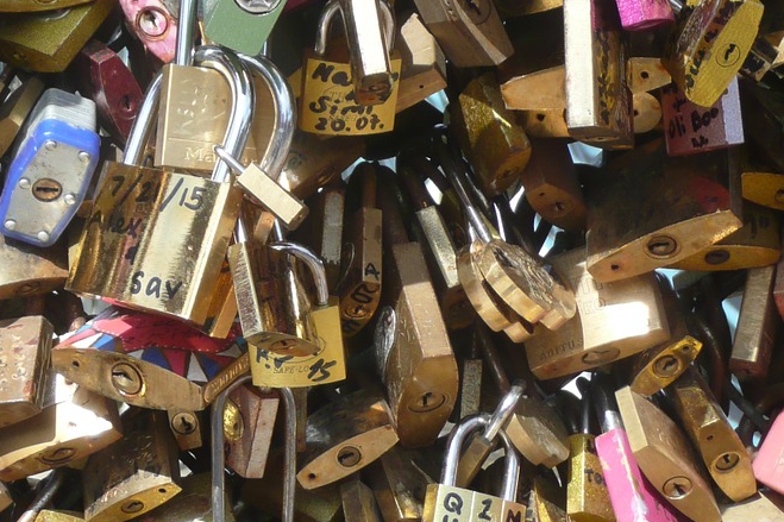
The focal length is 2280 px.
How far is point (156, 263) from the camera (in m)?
0.63
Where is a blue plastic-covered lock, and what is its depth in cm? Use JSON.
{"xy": [50, 169], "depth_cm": 67.9}
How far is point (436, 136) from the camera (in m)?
0.74
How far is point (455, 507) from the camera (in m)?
0.68
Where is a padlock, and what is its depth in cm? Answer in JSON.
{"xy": [163, 224], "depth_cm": 63.3}
